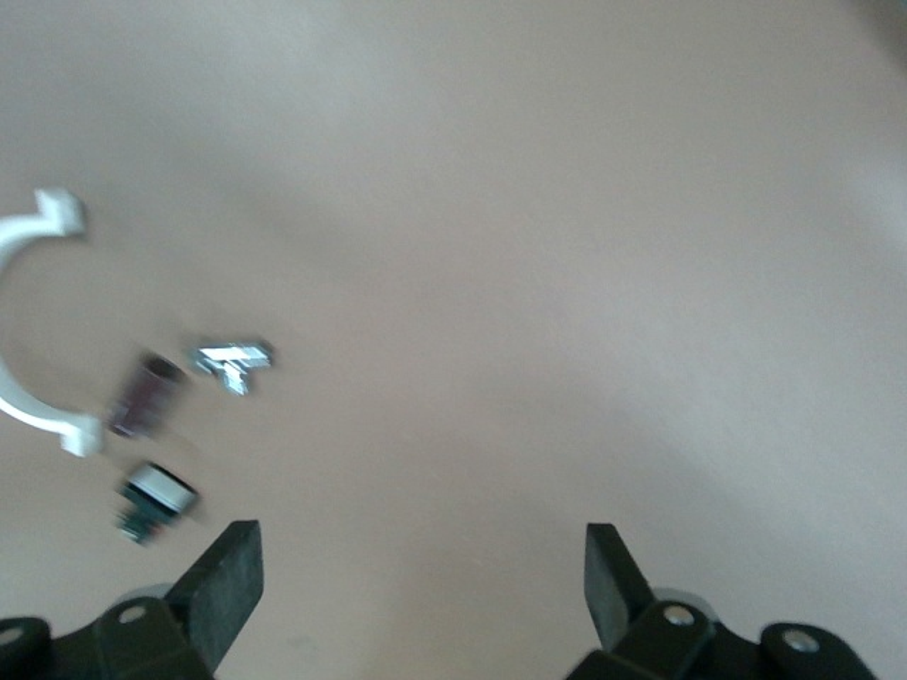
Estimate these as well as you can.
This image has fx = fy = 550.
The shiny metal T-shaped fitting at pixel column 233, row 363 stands 1.7 cm high.
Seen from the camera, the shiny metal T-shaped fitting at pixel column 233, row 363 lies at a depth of 41.7 cm.
